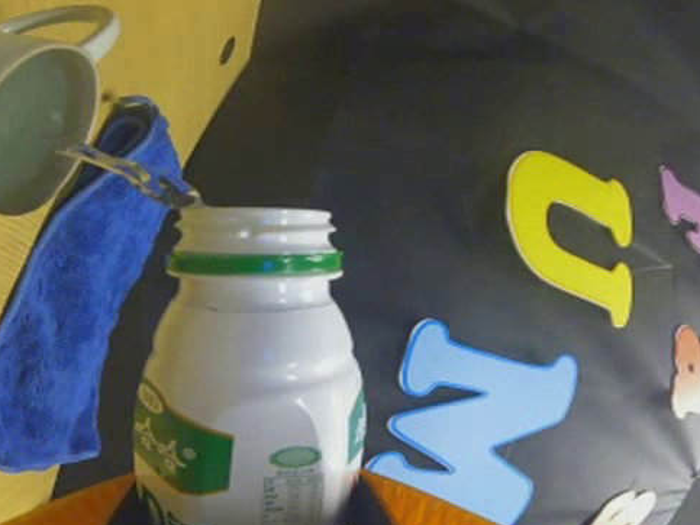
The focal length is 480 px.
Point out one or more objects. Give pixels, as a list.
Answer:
- white water bottle (250, 418)

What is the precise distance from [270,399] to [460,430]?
526 millimetres

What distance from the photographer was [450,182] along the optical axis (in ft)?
2.375

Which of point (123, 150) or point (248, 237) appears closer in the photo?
point (248, 237)

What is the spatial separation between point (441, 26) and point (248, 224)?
3.129 ft

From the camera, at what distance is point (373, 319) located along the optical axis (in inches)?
23.16

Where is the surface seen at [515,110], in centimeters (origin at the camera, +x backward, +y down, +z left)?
(-87.2, -34.3, -34.3)

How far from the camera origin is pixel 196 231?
0.323 ft

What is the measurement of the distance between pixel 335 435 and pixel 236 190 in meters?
0.611

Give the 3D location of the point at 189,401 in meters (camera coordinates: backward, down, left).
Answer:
(-0.092, 0.033, 0.033)

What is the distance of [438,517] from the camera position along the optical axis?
10.6 cm

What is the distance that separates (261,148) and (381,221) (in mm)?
226

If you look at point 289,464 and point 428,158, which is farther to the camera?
point 428,158

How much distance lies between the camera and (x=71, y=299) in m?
0.264

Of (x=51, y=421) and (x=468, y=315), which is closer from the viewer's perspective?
(x=51, y=421)

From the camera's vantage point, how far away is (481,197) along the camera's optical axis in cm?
72.1

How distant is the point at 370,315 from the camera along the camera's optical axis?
59.0 cm

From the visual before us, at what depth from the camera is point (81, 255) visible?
27.0 cm
